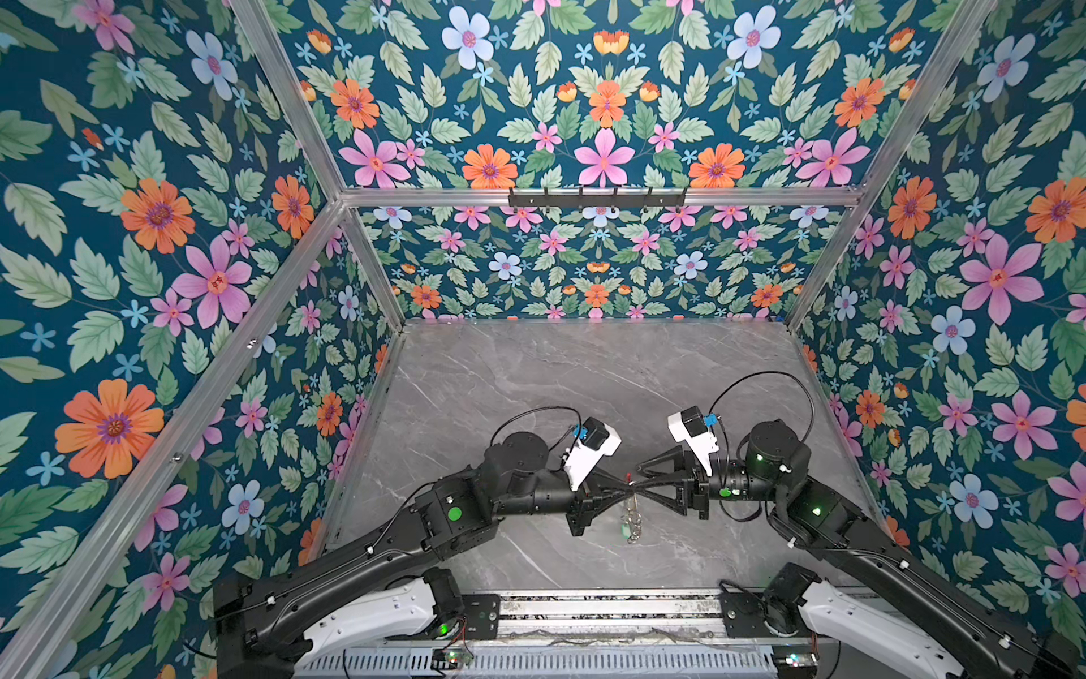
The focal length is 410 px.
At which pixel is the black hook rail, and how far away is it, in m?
(615, 200), 0.933 m
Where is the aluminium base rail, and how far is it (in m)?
(675, 613), 0.768 m
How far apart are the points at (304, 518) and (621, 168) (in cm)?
100.9
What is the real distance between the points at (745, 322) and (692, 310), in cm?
16.9
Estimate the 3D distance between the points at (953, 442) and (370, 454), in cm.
119.3
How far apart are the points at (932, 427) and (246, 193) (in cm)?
132.8
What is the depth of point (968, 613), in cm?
43.5
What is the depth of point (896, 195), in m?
0.878
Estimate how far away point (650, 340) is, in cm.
120.1
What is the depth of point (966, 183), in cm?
72.1
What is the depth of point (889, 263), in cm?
90.1
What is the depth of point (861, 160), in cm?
90.3
